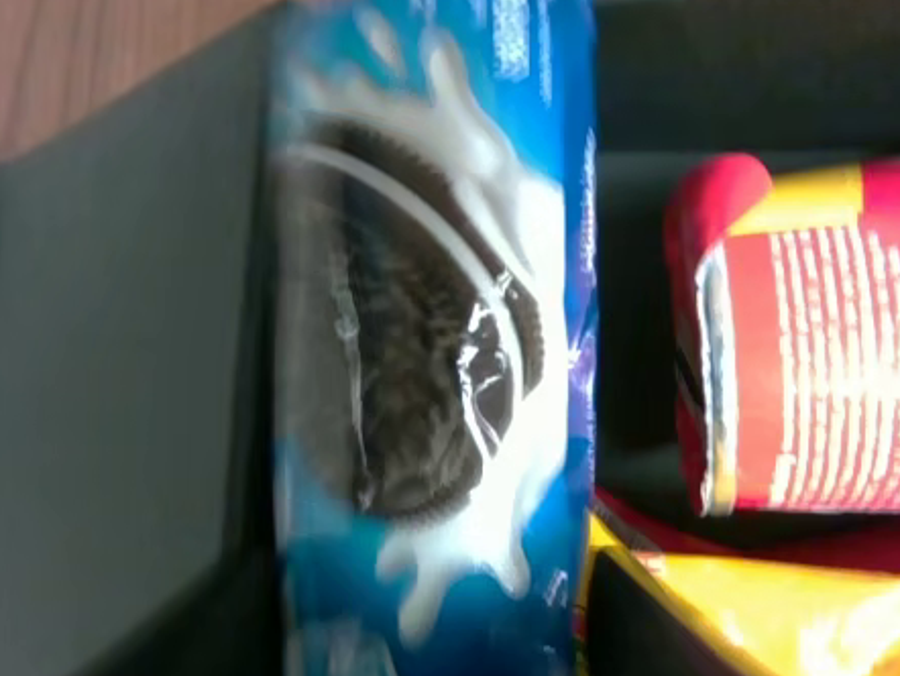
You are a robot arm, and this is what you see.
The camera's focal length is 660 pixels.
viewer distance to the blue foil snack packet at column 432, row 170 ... 2.9 inches.
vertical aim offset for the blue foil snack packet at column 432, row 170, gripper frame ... 2.3 inches up.
